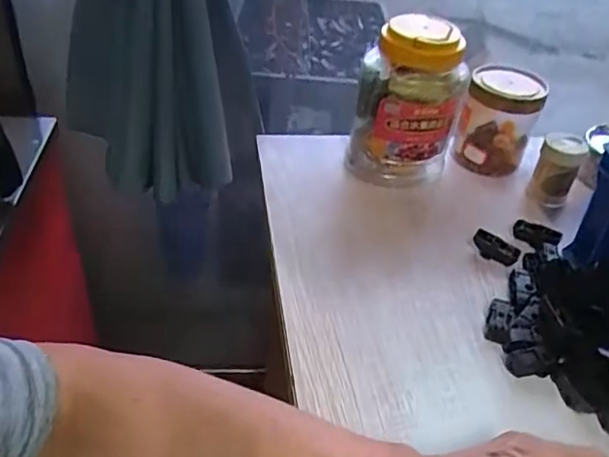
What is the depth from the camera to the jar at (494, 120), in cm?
68.4
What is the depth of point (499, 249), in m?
0.564
